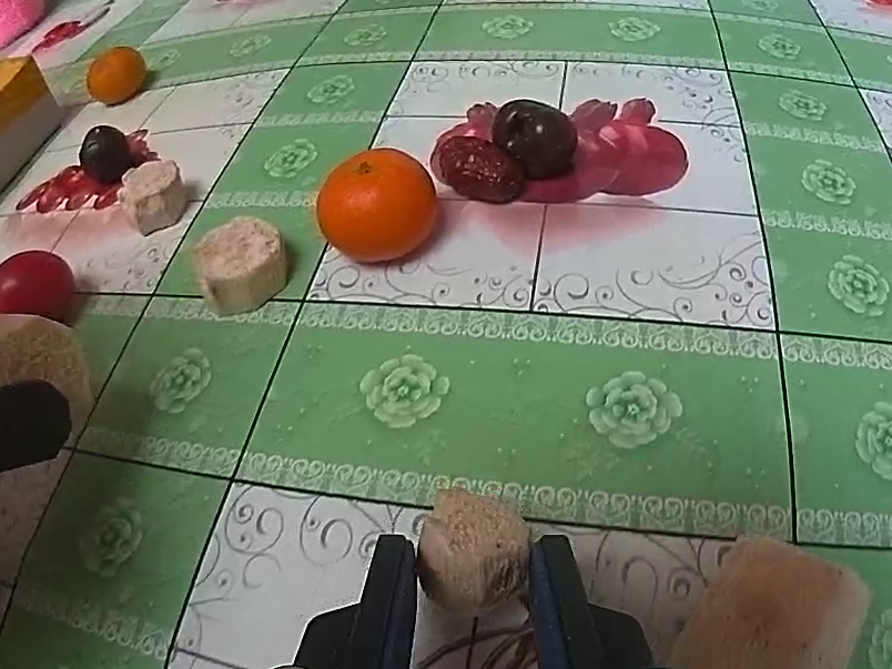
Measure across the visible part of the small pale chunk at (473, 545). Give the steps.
Physical size ≈ 2.3 cm
Edge pixels: (464, 614), (480, 494)
Size in pixels = √((480 - 464)² + (614 - 494)²) = 121 px
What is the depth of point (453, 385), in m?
0.17
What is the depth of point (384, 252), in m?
0.19
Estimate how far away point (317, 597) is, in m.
0.14
